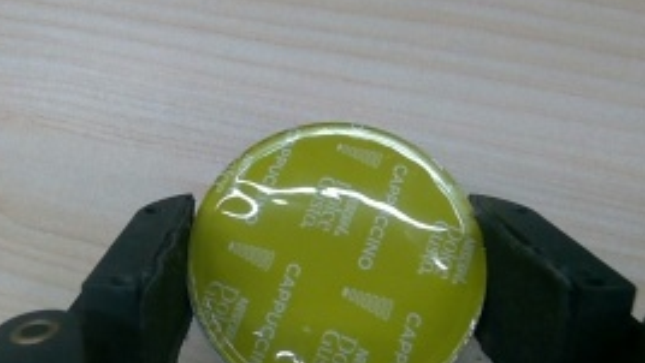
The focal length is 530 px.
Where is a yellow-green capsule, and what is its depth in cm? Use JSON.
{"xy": [333, 270], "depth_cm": 8.5}
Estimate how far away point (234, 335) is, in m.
0.085
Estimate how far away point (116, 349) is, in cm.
6.8
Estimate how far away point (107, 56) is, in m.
0.157
